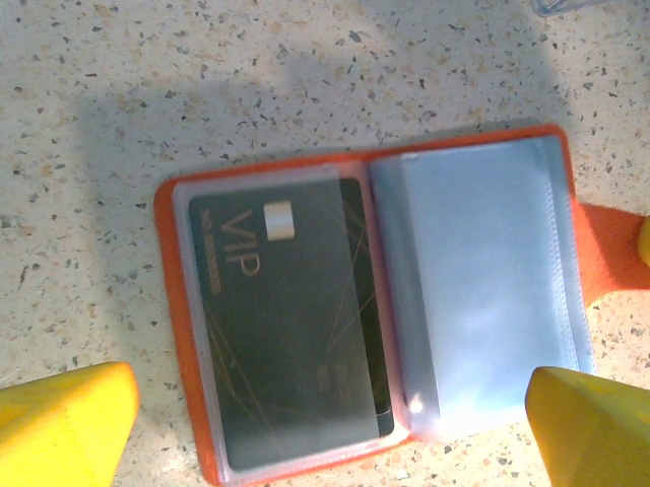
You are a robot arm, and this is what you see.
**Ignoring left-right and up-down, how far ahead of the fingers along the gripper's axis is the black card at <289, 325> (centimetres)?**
3.0 cm or so.

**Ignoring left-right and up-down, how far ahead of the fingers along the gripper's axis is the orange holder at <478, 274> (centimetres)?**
4.9 cm or so.

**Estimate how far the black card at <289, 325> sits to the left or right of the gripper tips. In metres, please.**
Estimate: 0.013 m to the left.

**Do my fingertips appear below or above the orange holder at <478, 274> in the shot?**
The fingertips appear below the orange holder at <478, 274> in the shot.

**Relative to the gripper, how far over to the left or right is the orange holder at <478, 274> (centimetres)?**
About 5.0 cm to the right.

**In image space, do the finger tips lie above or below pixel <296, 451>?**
The finger tips appear above pixel <296, 451> in the 2D image.

